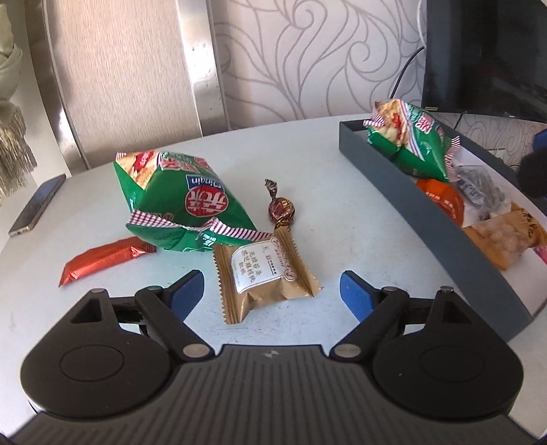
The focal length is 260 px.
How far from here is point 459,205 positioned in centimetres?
19.9

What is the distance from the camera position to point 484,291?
0.414 ft

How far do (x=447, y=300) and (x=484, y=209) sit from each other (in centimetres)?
20.4

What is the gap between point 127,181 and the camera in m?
0.193

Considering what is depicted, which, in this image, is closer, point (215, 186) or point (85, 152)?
point (215, 186)

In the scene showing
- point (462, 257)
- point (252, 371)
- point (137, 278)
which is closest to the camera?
point (252, 371)

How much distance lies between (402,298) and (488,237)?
0.519 ft

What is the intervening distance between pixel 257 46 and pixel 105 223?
42.4 centimetres

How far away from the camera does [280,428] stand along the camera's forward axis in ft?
0.113

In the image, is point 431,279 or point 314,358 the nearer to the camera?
point 314,358

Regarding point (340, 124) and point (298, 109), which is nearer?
point (340, 124)

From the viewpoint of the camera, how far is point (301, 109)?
1.745 feet

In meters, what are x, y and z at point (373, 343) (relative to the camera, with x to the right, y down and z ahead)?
(0.027, 0.034, 0.061)

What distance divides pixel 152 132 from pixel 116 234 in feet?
0.957

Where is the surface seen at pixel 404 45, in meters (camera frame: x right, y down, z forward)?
(0.316, -0.422, 0.445)

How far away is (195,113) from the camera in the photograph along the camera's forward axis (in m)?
0.443

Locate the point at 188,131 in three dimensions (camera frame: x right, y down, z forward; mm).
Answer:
(-168, -179, 464)

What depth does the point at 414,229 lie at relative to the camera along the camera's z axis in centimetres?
20.5

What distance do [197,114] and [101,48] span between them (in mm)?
249

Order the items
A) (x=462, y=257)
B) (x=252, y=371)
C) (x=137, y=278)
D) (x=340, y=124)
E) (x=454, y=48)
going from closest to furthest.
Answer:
(x=252, y=371) → (x=462, y=257) → (x=137, y=278) → (x=340, y=124) → (x=454, y=48)

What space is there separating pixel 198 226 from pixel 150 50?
39.3 cm

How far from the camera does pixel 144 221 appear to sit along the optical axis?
13.3 centimetres

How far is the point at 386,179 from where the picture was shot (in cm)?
23.2
